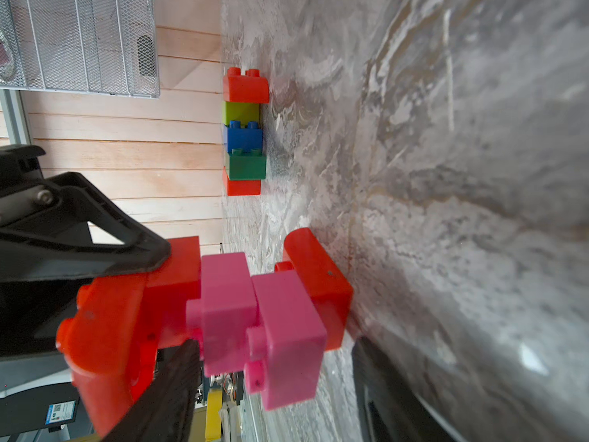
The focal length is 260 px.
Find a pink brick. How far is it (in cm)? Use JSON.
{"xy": [286, 346], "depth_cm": 8.2}
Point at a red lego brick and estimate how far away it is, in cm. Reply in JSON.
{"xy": [244, 88], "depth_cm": 20.8}
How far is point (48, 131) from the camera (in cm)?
57.7
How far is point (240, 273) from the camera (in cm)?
10.5
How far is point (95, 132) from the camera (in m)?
0.603
